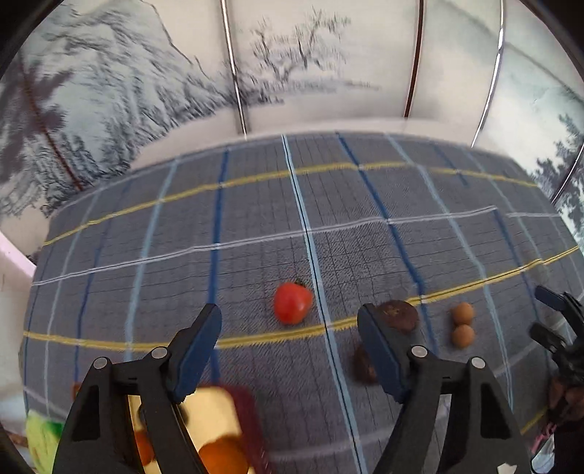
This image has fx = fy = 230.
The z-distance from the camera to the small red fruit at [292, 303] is 17.5cm.
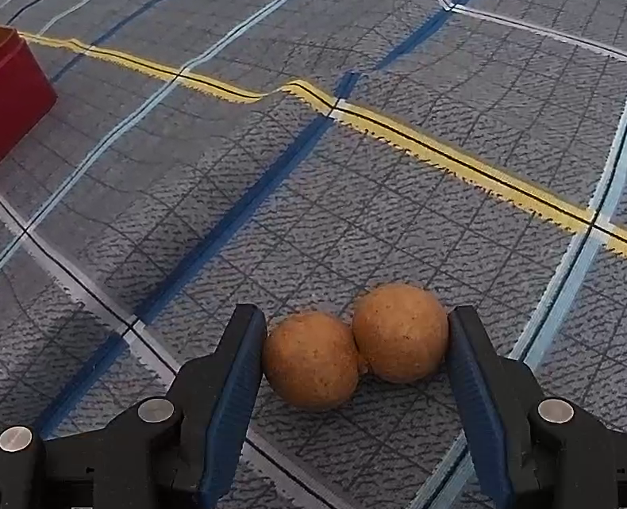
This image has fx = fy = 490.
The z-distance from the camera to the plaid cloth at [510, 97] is 17.7cm.
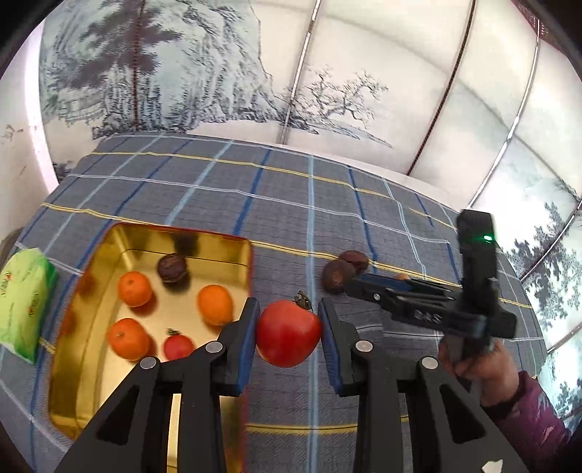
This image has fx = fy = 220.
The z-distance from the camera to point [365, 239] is 35.1cm.
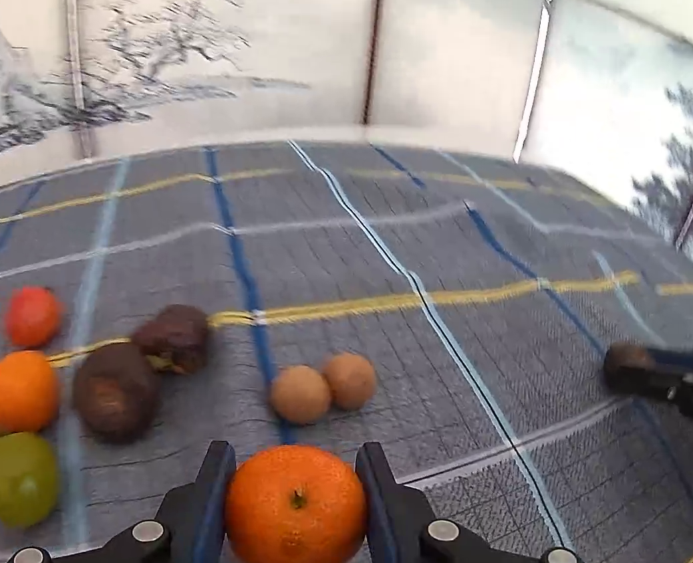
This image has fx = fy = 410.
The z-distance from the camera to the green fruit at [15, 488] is 9.2cm.
